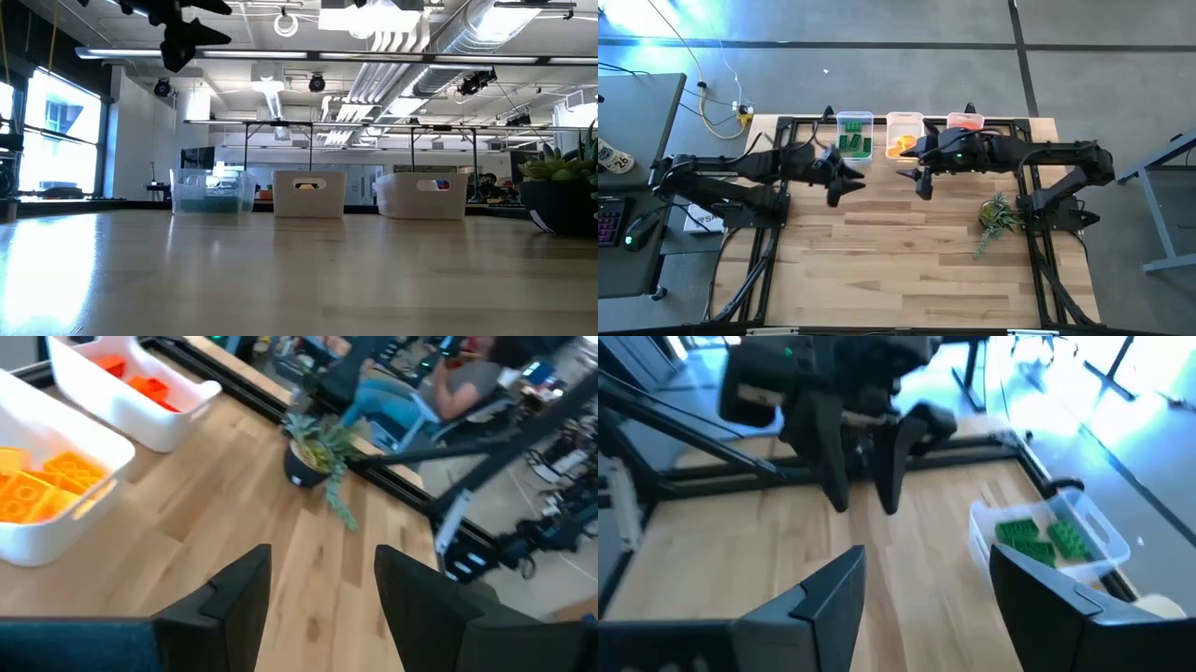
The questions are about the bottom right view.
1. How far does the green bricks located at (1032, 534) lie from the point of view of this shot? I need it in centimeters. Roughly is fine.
50 cm
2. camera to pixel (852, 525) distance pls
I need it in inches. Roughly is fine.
21 in
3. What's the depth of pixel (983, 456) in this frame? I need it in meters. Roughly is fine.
0.65 m
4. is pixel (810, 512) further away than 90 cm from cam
No
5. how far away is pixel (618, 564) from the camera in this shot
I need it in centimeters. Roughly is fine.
48 cm
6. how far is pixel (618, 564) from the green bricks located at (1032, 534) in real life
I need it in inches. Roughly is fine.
26 in
